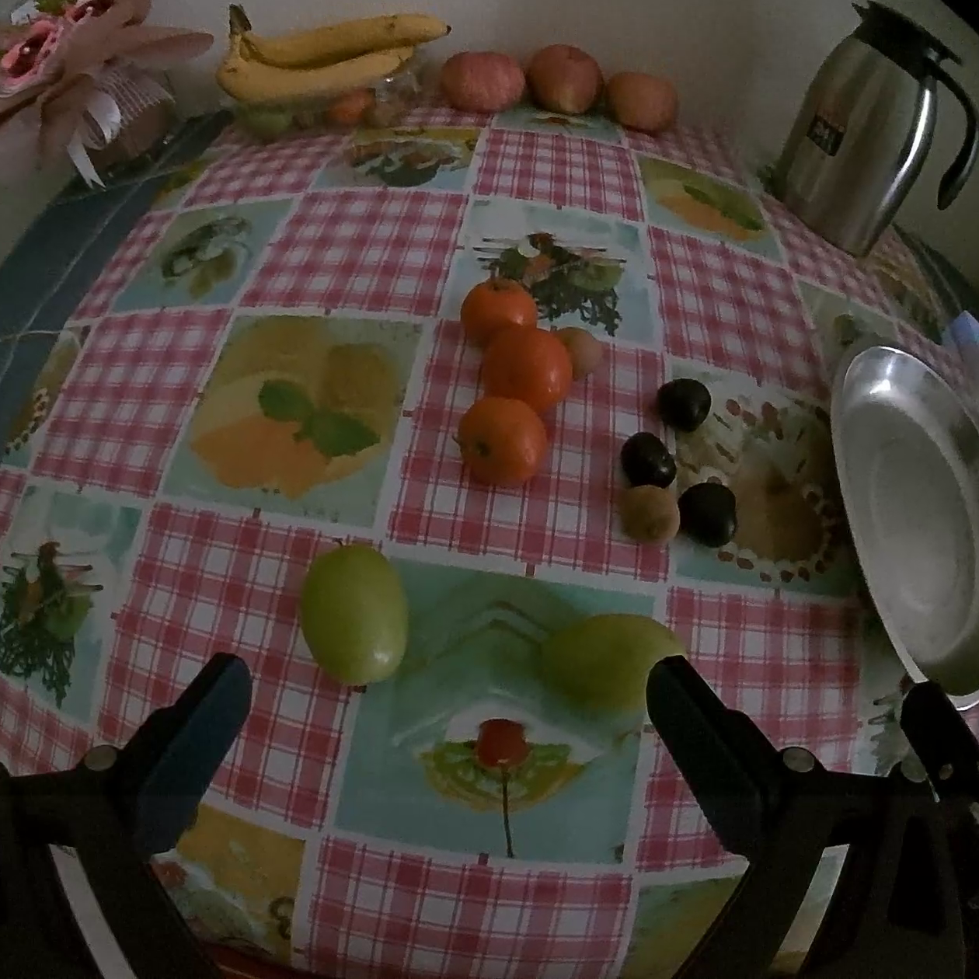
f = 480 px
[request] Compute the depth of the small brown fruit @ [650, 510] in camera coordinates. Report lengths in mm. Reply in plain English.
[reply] The depth of the small brown fruit @ [650, 510] is 181 mm.
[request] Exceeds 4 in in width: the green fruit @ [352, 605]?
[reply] no
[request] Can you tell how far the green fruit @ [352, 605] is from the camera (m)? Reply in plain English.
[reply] The green fruit @ [352, 605] sits 0.16 m from the camera.
